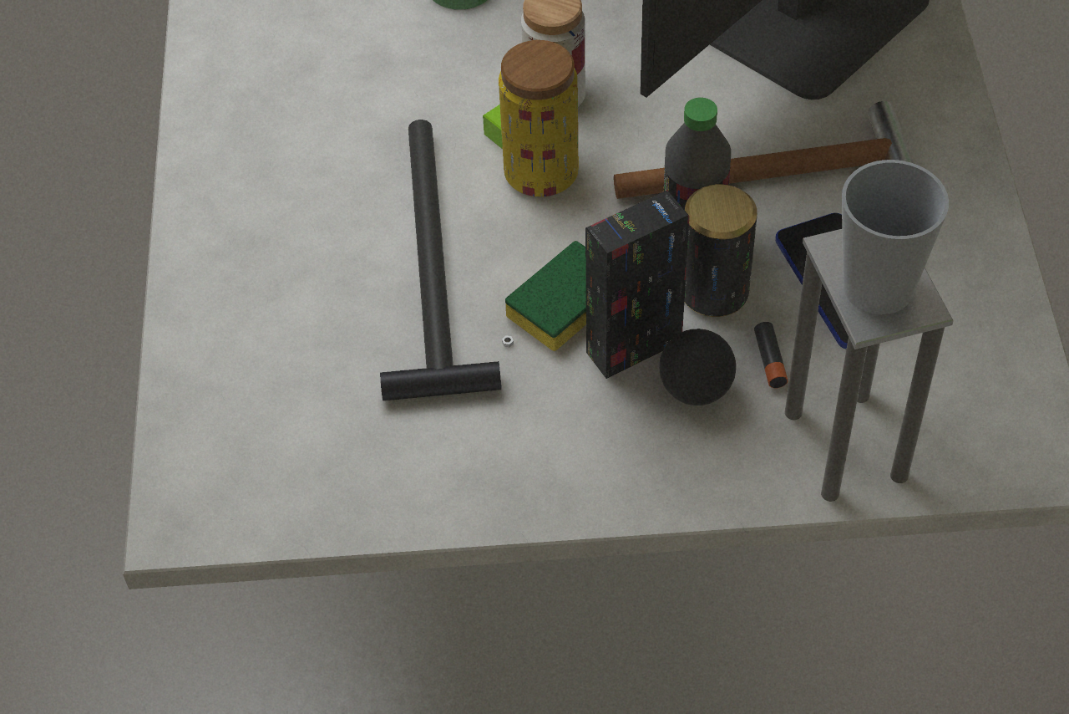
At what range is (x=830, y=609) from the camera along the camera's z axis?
2577mm

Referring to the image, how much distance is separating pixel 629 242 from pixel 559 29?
337mm

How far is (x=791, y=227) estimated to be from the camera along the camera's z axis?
1818 millimetres

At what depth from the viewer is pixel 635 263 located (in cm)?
161.3

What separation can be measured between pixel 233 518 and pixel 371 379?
0.622ft

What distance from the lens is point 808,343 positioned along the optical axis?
159.9 centimetres

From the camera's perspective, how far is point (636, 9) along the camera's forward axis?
2023 mm

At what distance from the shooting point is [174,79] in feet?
6.49

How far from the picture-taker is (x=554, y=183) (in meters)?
1.84

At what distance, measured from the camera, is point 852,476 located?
1.65m

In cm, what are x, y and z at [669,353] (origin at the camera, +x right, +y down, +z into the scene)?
(12.2, -0.3, 166.8)

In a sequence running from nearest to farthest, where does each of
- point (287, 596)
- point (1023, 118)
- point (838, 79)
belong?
1. point (838, 79)
2. point (287, 596)
3. point (1023, 118)

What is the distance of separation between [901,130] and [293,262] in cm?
62.7

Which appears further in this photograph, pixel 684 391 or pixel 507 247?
pixel 507 247

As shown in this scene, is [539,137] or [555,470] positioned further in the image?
[539,137]

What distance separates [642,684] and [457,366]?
0.94 metres

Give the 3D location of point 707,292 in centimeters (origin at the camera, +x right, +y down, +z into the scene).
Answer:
(16.2, -6.1, 173.2)
